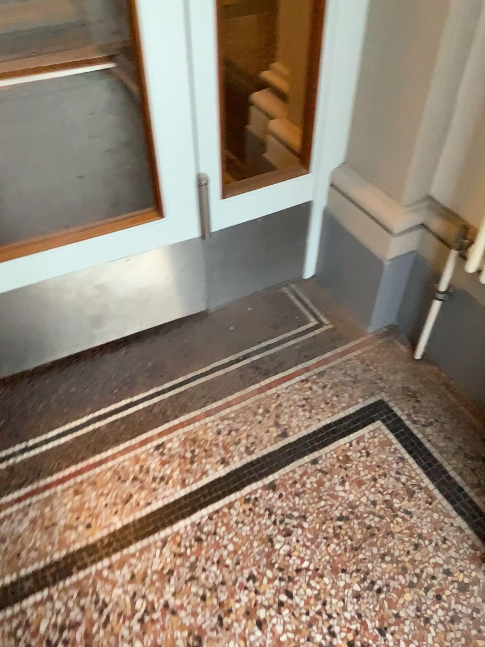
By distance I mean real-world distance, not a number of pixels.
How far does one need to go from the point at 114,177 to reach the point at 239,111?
0.64 metres

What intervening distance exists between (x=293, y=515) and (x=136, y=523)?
0.38m

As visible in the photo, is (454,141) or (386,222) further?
(386,222)

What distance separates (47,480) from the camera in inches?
53.9

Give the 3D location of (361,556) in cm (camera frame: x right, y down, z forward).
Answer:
(28, 55, 124)

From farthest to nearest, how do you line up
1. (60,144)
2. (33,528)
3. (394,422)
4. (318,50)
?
(60,144)
(394,422)
(318,50)
(33,528)

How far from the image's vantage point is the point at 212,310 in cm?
177

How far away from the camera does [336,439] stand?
1453 mm

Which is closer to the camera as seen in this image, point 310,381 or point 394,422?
point 394,422

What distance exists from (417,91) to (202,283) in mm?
812

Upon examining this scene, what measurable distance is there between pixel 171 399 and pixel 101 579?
0.50m

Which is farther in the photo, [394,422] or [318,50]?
[394,422]

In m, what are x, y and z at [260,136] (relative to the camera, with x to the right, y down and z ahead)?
(0.07, -0.67, 2.00)

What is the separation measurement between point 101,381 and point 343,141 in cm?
100

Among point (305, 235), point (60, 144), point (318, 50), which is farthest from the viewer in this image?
point (60, 144)

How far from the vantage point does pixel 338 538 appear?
1.26m

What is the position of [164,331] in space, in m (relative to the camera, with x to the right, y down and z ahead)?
(-0.25, 0.05, 1.73)

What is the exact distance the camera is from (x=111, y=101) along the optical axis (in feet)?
9.73

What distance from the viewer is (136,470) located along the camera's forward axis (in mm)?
1387

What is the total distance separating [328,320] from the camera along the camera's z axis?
1759mm

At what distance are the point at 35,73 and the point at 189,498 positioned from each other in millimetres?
2918

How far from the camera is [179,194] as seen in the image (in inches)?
56.5

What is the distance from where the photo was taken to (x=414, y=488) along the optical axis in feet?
4.44
